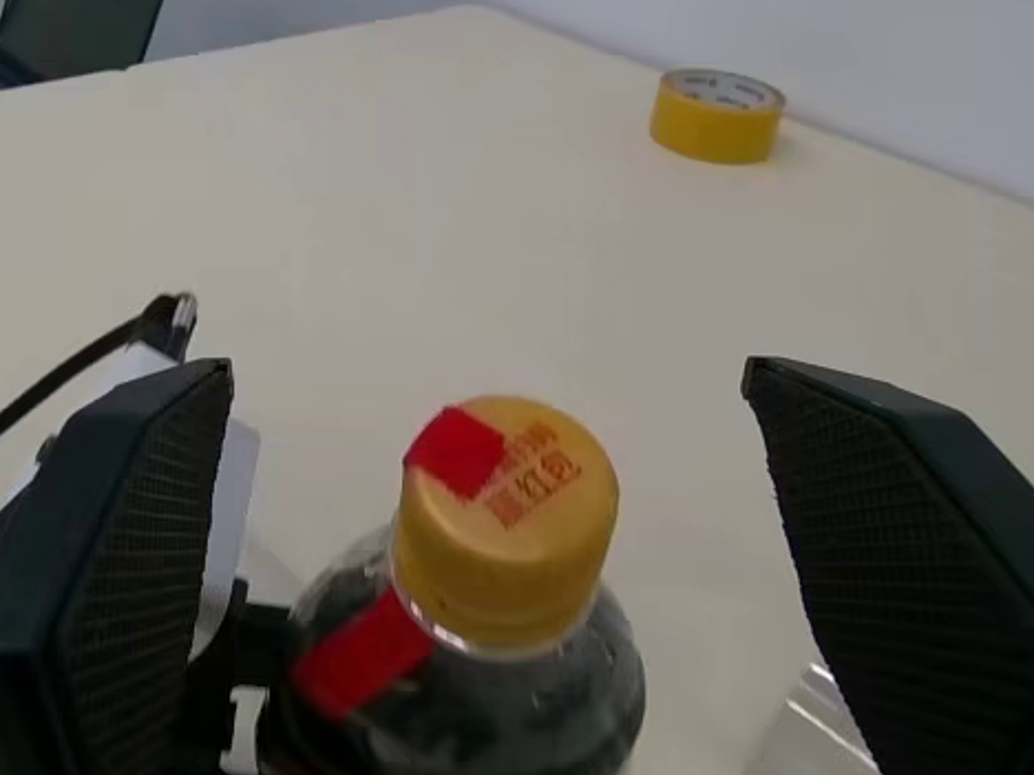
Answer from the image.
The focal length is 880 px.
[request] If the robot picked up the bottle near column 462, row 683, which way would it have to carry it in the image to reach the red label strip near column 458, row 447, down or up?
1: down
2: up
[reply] 2
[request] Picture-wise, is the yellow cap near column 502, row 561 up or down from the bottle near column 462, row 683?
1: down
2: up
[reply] 2
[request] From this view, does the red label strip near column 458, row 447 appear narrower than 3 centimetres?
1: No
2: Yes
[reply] 2
